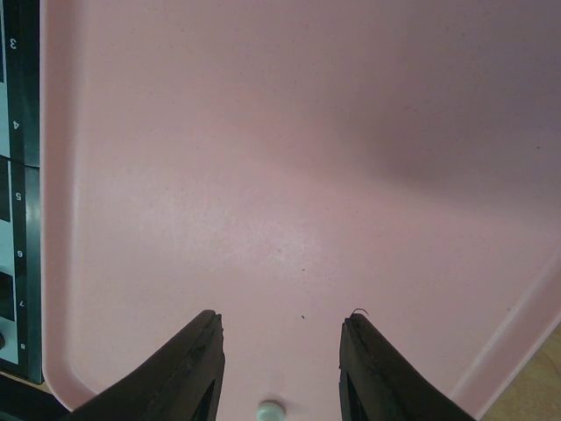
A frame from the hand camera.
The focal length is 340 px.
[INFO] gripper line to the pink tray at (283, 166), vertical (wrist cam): 0.027 meters up
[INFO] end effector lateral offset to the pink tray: 0.001 meters to the left
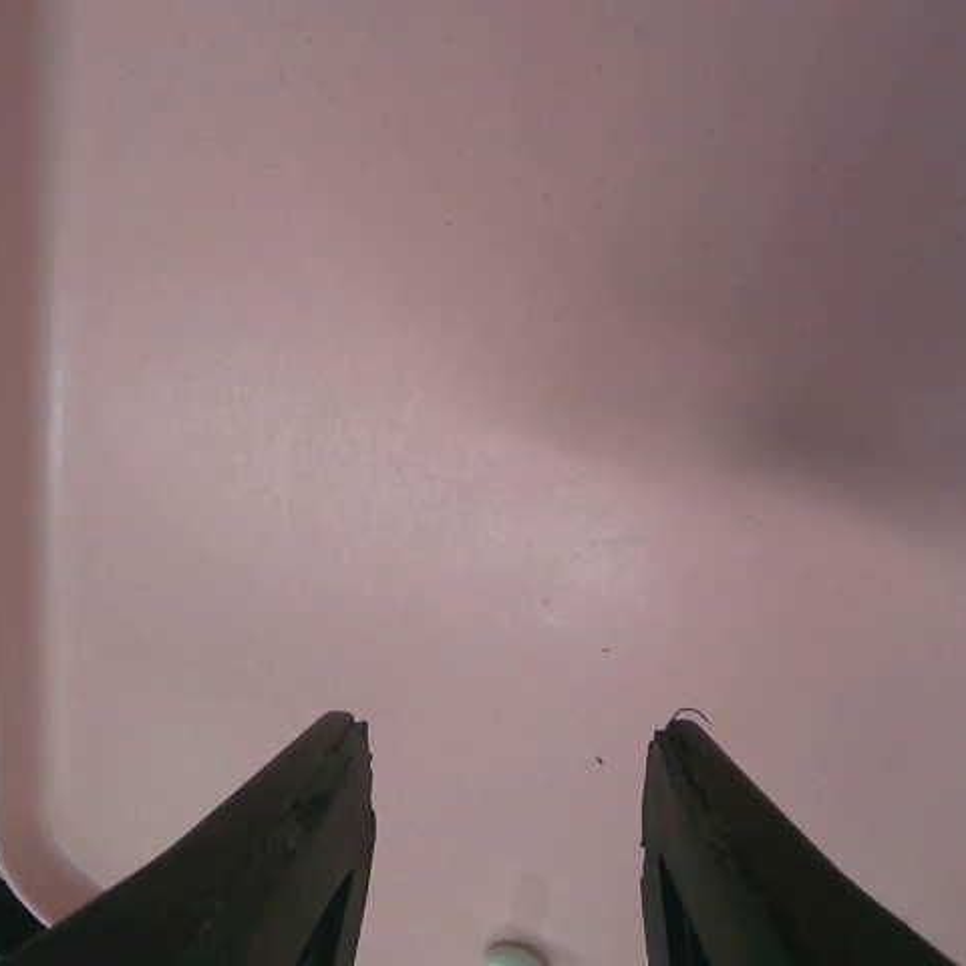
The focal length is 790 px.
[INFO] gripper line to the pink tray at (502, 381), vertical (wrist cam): 0.031 meters up
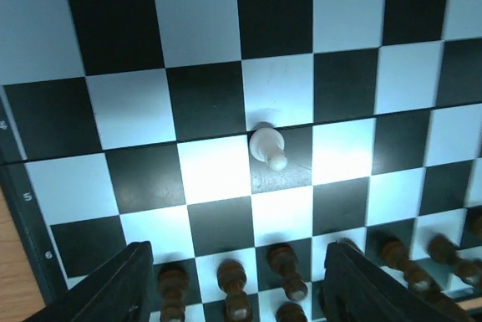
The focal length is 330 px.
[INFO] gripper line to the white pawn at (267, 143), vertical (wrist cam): 0.012 meters up
